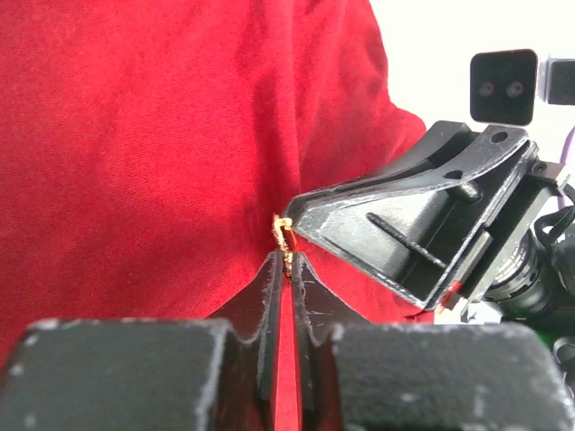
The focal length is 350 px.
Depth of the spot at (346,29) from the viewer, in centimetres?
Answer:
The depth is 21.8 cm.
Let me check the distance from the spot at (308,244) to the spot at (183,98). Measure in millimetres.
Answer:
Somewhere around 101 mm.
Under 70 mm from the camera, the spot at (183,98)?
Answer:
nope
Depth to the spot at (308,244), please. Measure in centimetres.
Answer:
About 19.5 cm.
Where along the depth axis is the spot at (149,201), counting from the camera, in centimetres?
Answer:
It's 12.4 cm away.
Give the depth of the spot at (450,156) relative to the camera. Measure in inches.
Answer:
Roughly 7.7 in from the viewpoint.
